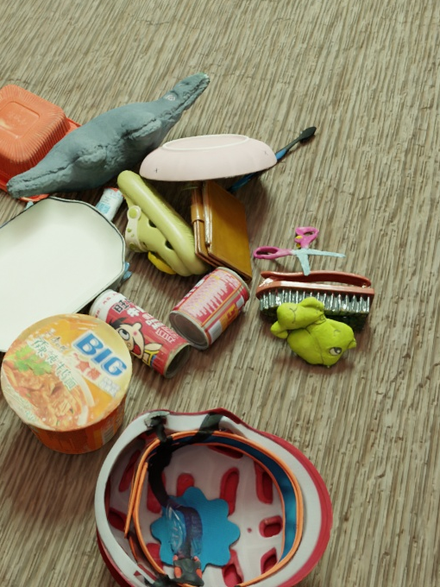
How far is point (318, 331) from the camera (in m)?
0.97
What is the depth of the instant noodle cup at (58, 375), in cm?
94.4
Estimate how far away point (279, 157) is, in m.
1.18
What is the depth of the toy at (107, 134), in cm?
114.4
